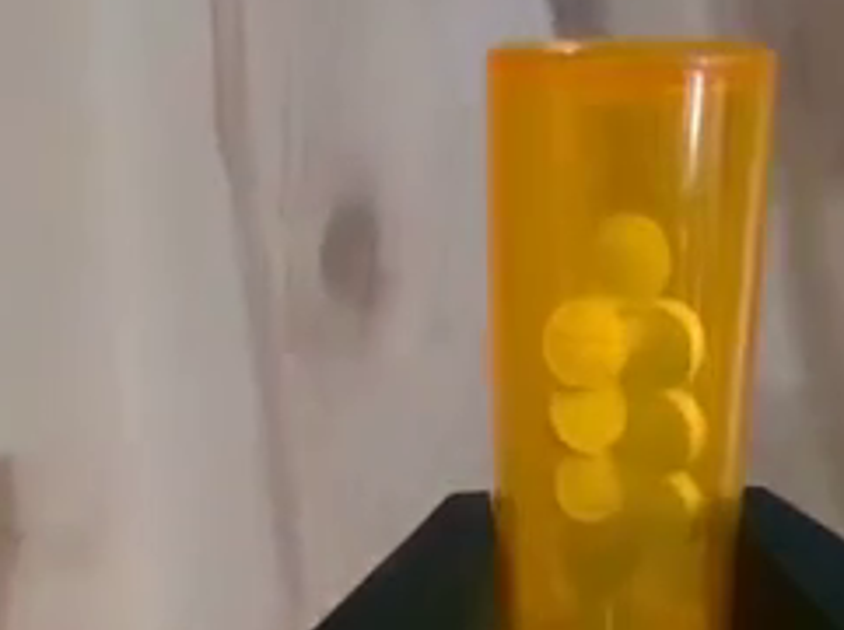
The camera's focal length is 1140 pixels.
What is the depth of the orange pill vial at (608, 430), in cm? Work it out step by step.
Actual span: about 2.0 cm
Opposite edges: (495, 430), (744, 430)
Span in pixels = 744 - 495 = 249 px
Depth = focal length * actual span / span in pixels = 1140 * 2.0 / 249 = 9.2 cm
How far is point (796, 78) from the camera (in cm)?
30.8
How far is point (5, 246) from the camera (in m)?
0.315
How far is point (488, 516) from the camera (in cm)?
9.9
